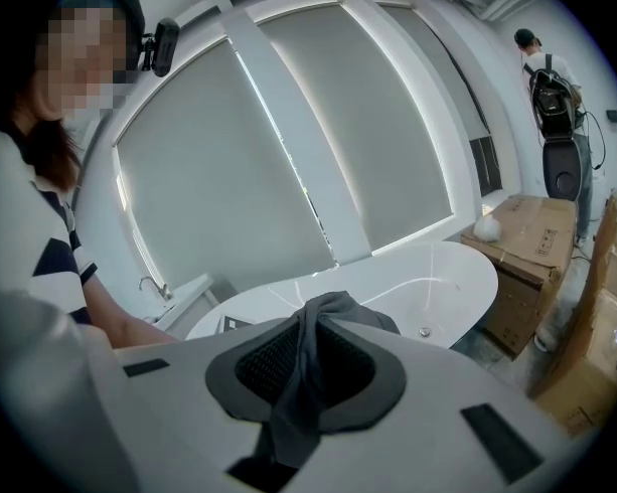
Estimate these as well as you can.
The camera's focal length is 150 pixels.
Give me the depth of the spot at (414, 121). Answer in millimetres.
about 718 millimetres
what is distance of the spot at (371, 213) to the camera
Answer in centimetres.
about 92.1 centimetres
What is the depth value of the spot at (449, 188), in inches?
about 32.2 inches
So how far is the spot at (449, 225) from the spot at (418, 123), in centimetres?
about 75.4 centimetres
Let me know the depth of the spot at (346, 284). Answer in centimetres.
about 83.7 centimetres
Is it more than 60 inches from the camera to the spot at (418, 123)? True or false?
false
